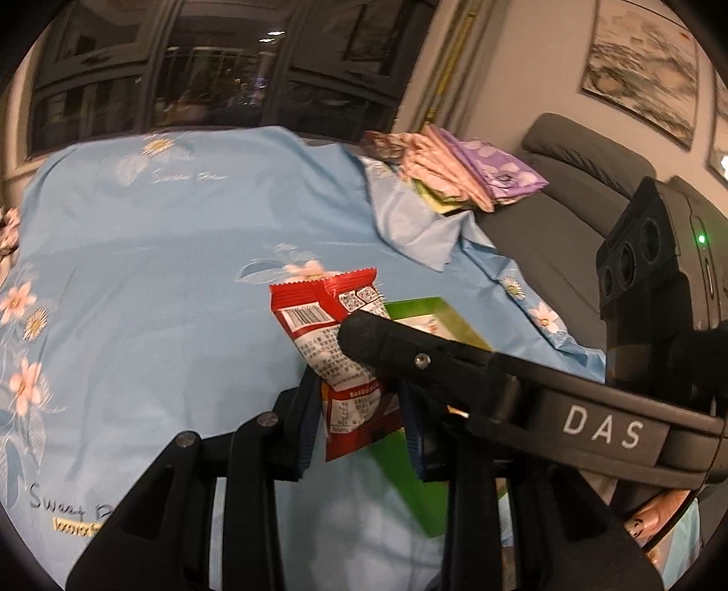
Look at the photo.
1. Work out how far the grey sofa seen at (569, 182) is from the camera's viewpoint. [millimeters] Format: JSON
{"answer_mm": 712}
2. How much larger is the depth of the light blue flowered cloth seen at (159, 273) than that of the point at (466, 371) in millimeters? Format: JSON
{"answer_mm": 307}
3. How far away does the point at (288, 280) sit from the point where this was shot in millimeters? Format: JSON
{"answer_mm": 458}
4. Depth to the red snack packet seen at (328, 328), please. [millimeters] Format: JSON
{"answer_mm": 107}
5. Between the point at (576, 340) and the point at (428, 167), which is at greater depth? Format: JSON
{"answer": "point at (428, 167)"}
